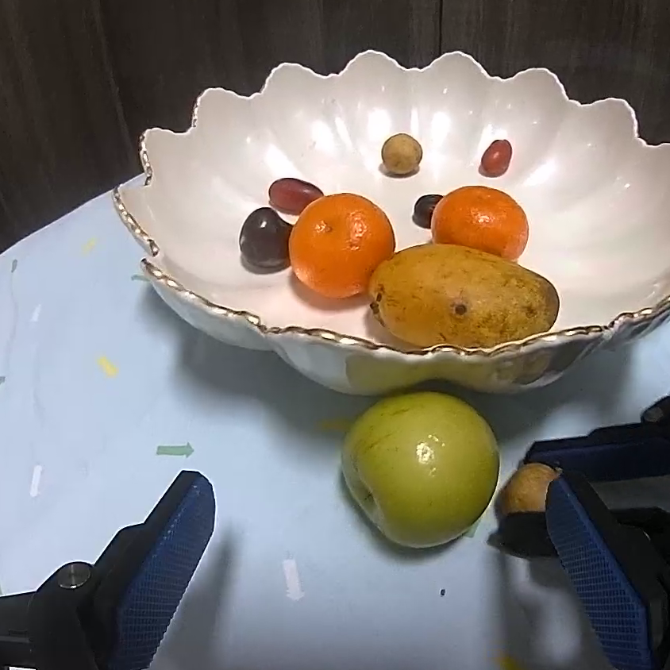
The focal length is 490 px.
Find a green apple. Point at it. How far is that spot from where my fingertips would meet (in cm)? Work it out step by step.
Where the fingertips would meet: at (379, 471), depth ~ 13.1 cm
Green apple: at (422, 470), depth ~ 12.7 cm
Forward = object depth - fingertip depth = 12.7 - 13.1 = -0.4 cm
Right of the fingertips ~ 1.2 cm
Down from the fingertips ~ -0.1 cm
Total distance = sqrt(forward**2 + right**2 + down**2) = sqrt((-0.4)**2 + 1.2**2 + (-0.1)**2) = 1.3 cm
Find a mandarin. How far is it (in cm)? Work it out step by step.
Position in the image: (343, 244)
Edge pixels: (308, 290), (369, 200)
Apparent span = sqrt((369 - 308)**2 + (290 - 200)**2) = 109 px
True span ~ 4.8 cm
Depth = focal length * true span / apparent span = 490 * 4.8 / 109 = 21.6 cm
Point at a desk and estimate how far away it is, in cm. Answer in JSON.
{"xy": [13, 410], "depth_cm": 18.4}
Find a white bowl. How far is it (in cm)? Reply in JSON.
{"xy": [609, 180], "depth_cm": 25.6}
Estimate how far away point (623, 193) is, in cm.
24.6
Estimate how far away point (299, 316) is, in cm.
21.3
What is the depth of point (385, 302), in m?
0.19
